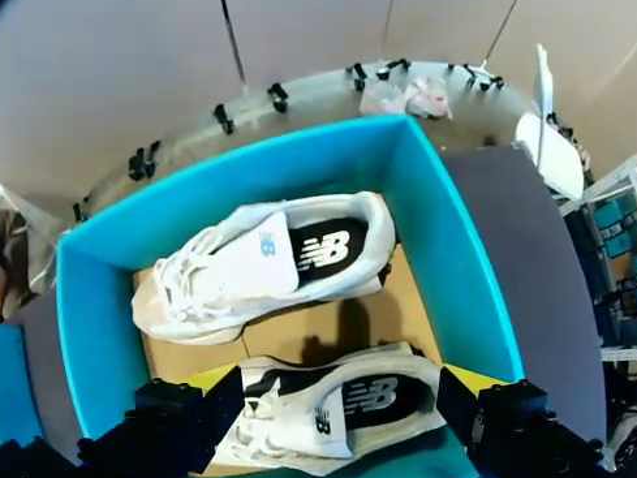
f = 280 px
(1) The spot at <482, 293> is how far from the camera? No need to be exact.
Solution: 17 centimetres
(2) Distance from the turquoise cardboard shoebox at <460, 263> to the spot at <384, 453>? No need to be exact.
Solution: 20 centimetres
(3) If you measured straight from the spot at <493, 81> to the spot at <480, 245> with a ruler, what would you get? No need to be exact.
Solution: 218 centimetres
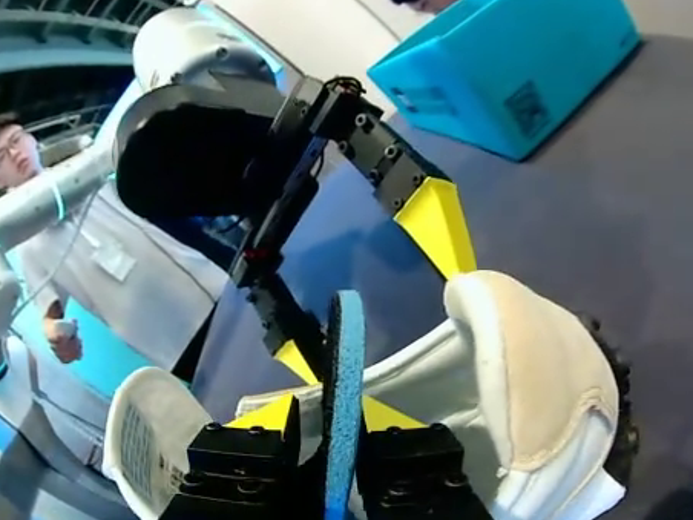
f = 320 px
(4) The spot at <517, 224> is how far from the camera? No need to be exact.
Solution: 23 centimetres
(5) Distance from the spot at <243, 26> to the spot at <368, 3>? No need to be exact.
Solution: 81 centimetres
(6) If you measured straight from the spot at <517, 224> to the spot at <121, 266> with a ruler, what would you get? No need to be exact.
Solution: 95 centimetres
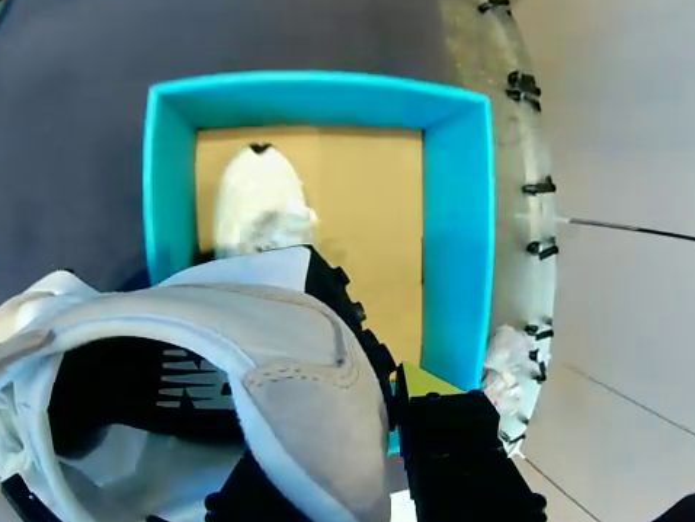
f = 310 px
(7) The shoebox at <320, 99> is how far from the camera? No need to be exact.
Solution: 25 centimetres
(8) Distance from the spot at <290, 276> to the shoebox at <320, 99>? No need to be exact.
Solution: 21 centimetres
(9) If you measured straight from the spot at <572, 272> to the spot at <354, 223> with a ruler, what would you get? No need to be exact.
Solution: 142 centimetres
